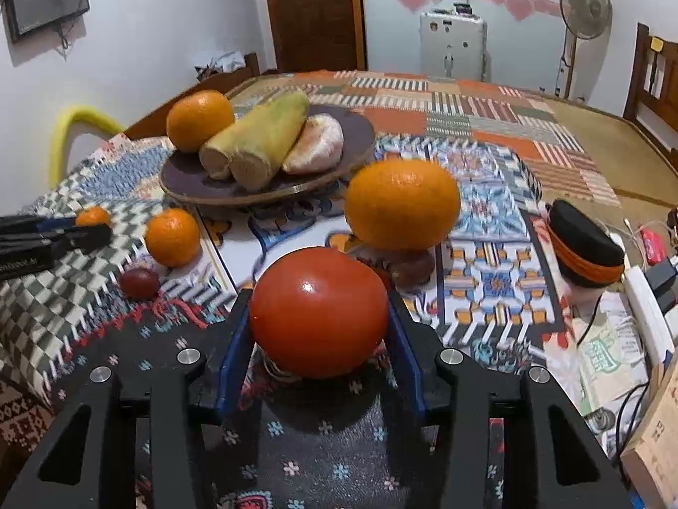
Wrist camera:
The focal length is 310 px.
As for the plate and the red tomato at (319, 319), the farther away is the plate.
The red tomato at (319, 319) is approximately 4.6 cm in width.
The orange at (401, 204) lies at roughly 14.2 cm from the camera.
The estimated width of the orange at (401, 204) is 6.0 cm.
